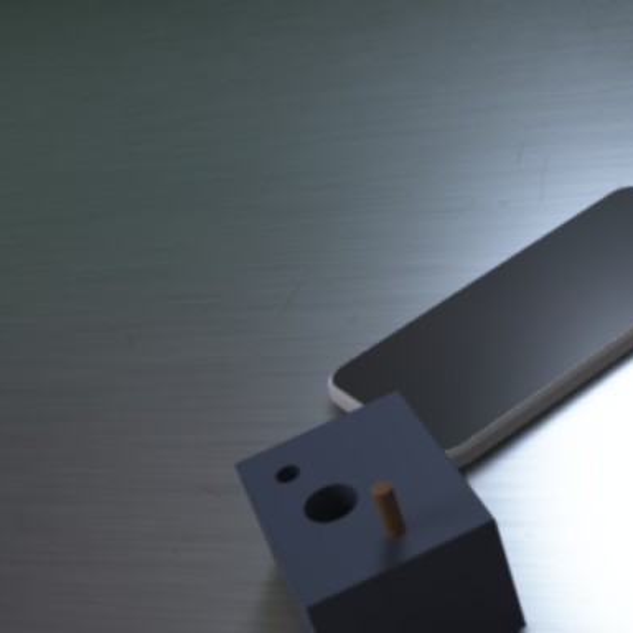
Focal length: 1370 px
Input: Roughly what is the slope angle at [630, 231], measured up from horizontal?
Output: 0 deg
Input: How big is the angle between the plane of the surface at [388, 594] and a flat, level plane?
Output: 90 deg
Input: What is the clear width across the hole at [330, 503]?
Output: 0.016 m
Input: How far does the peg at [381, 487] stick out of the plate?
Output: 0.016 m
